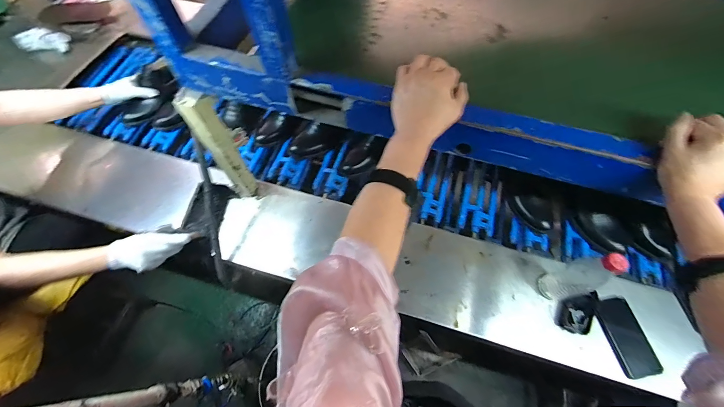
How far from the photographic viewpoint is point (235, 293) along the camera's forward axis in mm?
1387

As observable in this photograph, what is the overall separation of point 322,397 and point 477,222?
2.388 ft

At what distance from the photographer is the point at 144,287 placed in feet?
4.27

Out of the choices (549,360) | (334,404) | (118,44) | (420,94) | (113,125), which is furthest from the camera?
(118,44)

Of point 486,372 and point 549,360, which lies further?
point 486,372

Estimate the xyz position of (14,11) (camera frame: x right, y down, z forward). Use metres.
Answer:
(-1.355, -0.749, 1.246)

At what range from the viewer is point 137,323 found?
1.29 metres

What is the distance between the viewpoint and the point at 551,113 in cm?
82.4

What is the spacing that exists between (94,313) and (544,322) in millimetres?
1504

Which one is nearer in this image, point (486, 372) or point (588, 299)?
point (588, 299)

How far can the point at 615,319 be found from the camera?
72.4cm

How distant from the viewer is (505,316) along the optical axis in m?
0.74

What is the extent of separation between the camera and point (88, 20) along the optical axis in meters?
1.16

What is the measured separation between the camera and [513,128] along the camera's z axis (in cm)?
45.1

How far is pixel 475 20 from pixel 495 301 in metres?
0.60

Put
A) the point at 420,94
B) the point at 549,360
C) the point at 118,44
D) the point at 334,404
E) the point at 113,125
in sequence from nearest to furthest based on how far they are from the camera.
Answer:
the point at 334,404, the point at 420,94, the point at 549,360, the point at 113,125, the point at 118,44

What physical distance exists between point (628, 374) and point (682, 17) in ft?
2.87

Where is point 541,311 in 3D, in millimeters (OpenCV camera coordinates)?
(411, 247, 733)

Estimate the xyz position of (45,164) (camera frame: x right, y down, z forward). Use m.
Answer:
(-0.956, -0.118, 0.966)

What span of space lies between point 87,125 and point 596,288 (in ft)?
5.06

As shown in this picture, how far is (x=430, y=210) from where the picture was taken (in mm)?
889

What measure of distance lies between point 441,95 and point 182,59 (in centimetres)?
42.3

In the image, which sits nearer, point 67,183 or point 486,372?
point 67,183
